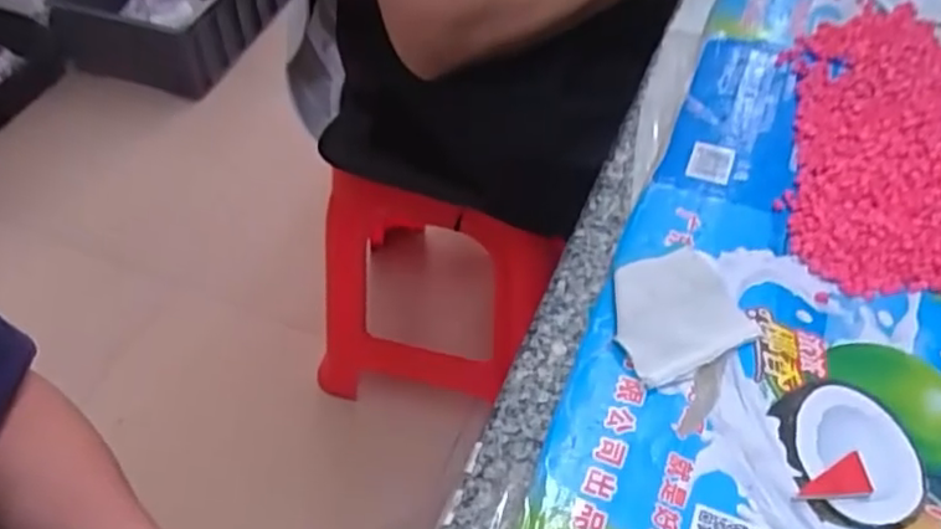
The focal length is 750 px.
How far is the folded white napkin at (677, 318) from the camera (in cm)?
41.6
